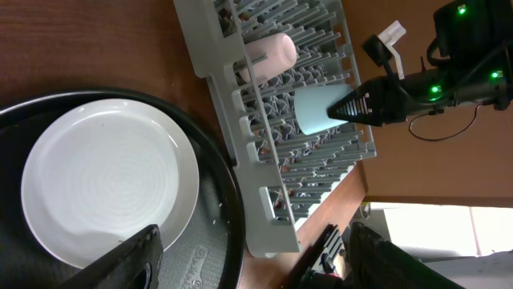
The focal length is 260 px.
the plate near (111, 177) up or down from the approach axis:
down
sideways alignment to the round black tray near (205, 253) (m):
left: 0.074
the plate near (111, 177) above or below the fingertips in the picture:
above
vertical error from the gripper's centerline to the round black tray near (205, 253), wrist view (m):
down: 0.235
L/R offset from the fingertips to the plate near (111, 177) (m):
left: 0.165
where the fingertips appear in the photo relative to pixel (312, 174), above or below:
below
